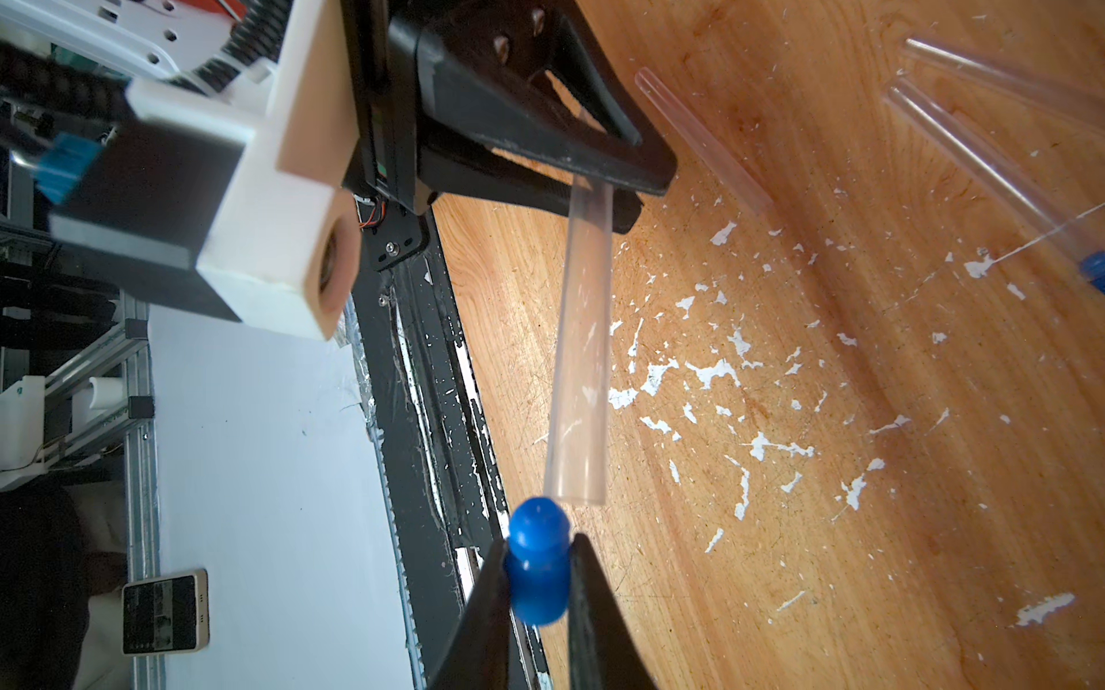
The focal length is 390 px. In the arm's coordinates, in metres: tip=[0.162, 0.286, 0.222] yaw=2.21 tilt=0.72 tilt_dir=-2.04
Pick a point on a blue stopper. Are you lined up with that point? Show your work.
Blue stopper: at (538, 564)
Where the gripper would land, going straight down: (543, 556)
Offset right in the image ≈ 0.005 m
Offset up in the image ≈ 0.003 m
Image right, in the arm's axes = (cos(yaw), sin(yaw)) = (cos(2.21), sin(2.21)) = (-0.597, 0.803)
Image up, in the arm's axes = (-sin(yaw), cos(yaw)) = (-0.803, -0.597)
Move = offset right * image right + offset up * image up = 0.005 * (-0.597, 0.803) + 0.003 * (-0.803, -0.597) = (-0.005, 0.002) m
Target = tip + move = (0.162, 0.286) + (-0.005, 0.002) = (0.157, 0.288) m
Length of the move = sqrt((-0.005)^2 + 0.002^2) = 0.005 m
Lined up (within 0.02 m)? 0.005 < 0.02, so yes
